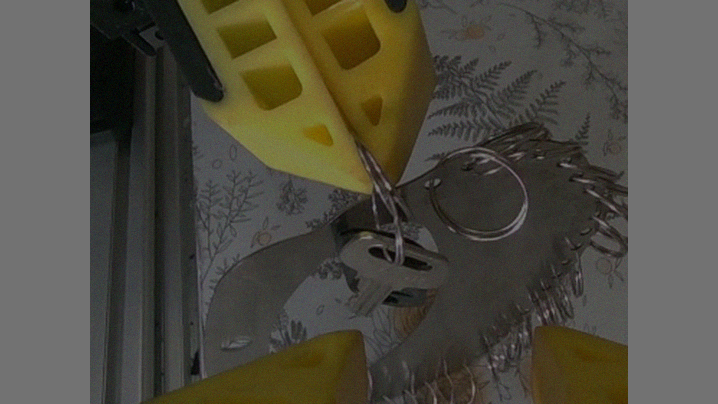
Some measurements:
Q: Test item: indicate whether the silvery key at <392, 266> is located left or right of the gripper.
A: Left.
